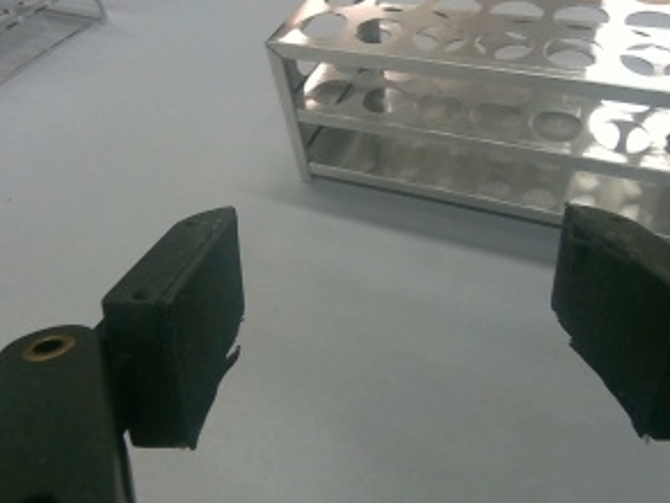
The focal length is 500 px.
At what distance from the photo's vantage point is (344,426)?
0.165 meters

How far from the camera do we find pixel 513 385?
166 mm

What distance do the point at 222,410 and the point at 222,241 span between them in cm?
10.3

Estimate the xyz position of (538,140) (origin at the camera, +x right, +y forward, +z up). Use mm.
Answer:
(73, 175, 40)

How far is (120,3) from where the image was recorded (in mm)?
413

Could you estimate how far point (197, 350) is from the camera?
7.8 cm

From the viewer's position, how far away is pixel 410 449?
0.516 ft

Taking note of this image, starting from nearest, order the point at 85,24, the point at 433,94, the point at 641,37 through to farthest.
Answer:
the point at 641,37 < the point at 433,94 < the point at 85,24

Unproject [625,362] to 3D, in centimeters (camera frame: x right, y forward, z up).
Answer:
(4.8, 7.9, -1.8)

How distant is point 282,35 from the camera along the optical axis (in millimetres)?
192

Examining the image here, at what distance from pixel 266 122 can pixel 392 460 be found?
0.195 metres

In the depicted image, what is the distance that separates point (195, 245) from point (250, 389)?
0.106 m

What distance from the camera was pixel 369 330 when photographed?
0.187m

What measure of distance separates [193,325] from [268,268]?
13.6cm

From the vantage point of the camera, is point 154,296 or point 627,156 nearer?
point 154,296

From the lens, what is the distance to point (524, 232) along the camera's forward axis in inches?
8.15

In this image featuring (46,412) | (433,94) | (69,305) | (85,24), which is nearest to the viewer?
(46,412)

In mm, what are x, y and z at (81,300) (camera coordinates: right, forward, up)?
(-107, 216, -21)

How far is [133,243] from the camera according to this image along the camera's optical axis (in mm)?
233

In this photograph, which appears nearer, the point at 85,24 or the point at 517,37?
the point at 517,37

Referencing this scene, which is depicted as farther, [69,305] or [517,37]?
[69,305]

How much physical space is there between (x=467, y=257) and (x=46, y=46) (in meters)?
0.340

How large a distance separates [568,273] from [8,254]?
0.244 meters
